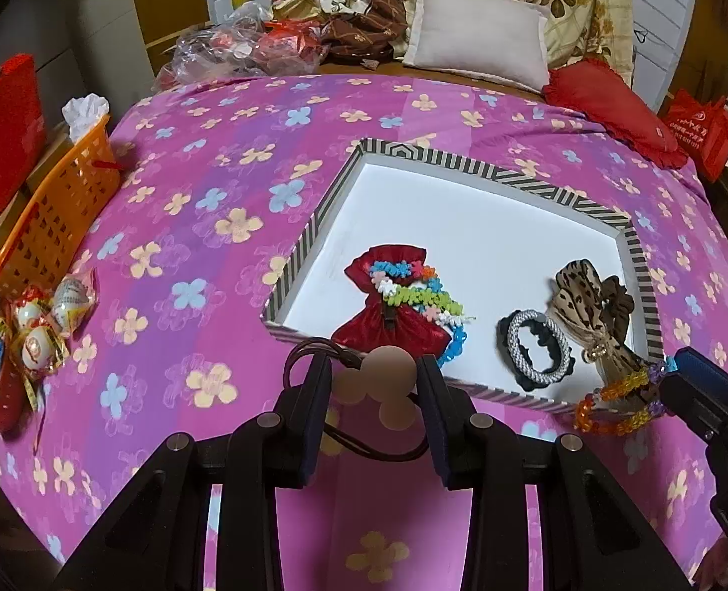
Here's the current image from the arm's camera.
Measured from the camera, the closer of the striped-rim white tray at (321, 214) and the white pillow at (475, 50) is the striped-rim white tray.
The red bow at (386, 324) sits 209 mm from the camera.
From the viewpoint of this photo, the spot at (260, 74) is 548 mm away.
